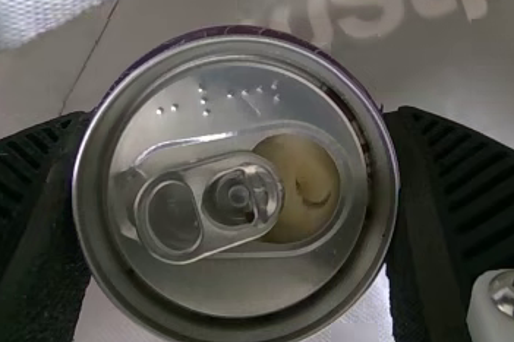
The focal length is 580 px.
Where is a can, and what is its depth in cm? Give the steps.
Location: (217, 282)
Edge pixels: (175, 341), (296, 40)
Size in the image = √((296 - 175)² + (341 - 40)²) = 324 px
Physical size ≈ 5.4 cm
Depth = focal length · physical size / size in the image = 580 · 5.4 / 324 = 9.7 cm
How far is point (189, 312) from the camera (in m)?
0.097
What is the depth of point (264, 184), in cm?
9.4
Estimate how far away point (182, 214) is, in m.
0.094
